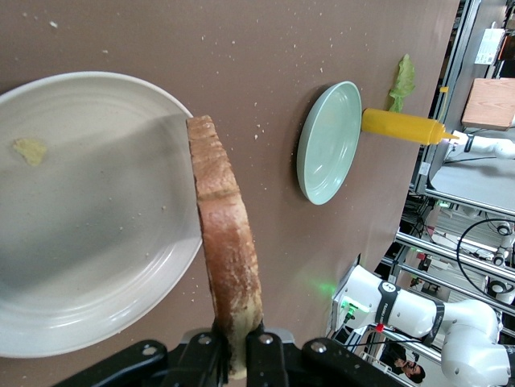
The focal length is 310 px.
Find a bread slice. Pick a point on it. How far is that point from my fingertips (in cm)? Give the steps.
Where the fingertips would meet: at (240, 314), depth ≈ 16.4 cm
Bread slice: at (229, 251), depth ≈ 10.6 cm
Forward = object depth − fingertip depth = 10.6 − 16.4 = -5.8 cm
Right of the fingertips ≈ 0.0 cm
Down from the fingertips ≈ -4.4 cm
Total distance = √(forward² + right² + down²) = √((-5.8)² + 0.0² + (-4.4)²) = 7.3 cm
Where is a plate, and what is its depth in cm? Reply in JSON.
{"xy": [100, 230], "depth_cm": 23.8}
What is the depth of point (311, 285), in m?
0.719
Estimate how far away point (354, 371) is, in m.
0.097
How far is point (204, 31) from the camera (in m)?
0.268
